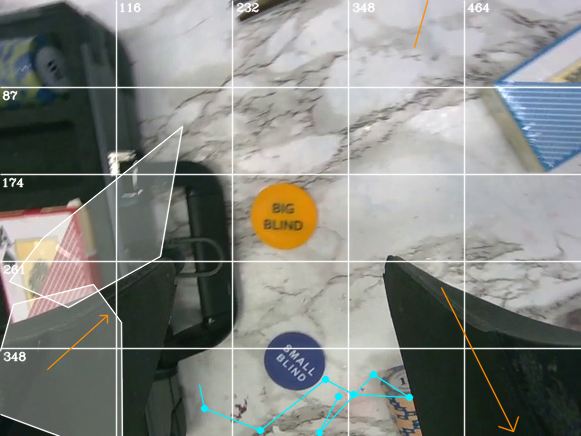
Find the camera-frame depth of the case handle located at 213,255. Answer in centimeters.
25.4
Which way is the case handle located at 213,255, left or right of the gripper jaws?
left
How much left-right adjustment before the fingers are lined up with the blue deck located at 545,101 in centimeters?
right 15.7
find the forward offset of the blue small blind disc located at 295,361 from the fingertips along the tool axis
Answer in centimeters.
1.4
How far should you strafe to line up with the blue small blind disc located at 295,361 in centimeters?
right 0.8
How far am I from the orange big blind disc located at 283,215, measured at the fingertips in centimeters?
11.4
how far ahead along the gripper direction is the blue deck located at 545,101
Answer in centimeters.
10.8
